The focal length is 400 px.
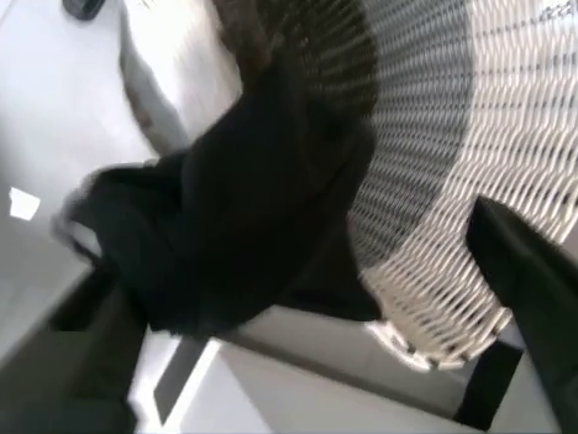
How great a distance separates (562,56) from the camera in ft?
1.156

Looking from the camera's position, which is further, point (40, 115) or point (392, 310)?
point (40, 115)

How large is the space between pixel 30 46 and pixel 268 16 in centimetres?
32.7

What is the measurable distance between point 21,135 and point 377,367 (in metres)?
0.815

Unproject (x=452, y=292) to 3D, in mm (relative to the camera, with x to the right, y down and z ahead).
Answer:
(151, 69, 367)

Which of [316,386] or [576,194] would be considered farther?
[316,386]

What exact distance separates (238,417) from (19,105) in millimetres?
510

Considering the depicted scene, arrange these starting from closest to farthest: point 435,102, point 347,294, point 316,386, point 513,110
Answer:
point 347,294 → point 513,110 → point 435,102 → point 316,386

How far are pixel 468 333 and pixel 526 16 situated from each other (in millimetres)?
296

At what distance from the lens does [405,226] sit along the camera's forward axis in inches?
18.52

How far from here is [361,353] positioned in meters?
0.887

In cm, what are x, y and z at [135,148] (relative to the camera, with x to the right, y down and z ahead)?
(-23.2, -10.3, 60.7)

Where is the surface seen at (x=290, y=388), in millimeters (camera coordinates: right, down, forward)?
(3, 259, 606)

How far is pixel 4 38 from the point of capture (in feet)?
1.683

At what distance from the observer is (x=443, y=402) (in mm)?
1006

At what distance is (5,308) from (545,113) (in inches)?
27.83

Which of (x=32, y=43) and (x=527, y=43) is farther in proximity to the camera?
(x=32, y=43)

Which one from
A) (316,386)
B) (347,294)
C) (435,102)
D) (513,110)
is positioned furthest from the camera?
(316,386)

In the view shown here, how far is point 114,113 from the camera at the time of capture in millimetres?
584

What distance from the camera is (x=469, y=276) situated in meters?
0.370

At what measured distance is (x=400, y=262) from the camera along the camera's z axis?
0.437 meters

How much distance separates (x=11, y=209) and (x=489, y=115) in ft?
2.026

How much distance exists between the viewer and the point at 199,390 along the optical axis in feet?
1.920
